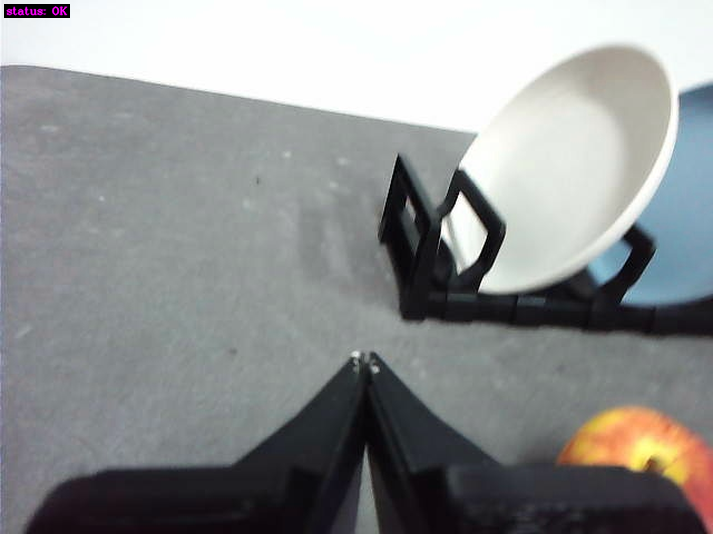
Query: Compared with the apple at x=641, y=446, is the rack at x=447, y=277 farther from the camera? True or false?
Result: True
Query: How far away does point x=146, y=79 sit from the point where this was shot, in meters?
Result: 0.719 m
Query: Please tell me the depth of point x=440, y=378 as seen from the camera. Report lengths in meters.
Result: 0.322 m
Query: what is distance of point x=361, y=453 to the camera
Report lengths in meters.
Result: 0.118 m
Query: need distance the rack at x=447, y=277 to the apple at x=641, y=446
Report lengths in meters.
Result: 0.186 m
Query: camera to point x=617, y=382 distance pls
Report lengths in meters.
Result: 0.356 m
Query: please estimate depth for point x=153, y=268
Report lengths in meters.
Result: 0.358 m
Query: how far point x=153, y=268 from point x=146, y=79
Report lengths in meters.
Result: 0.477 m
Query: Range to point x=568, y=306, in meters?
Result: 0.391 m
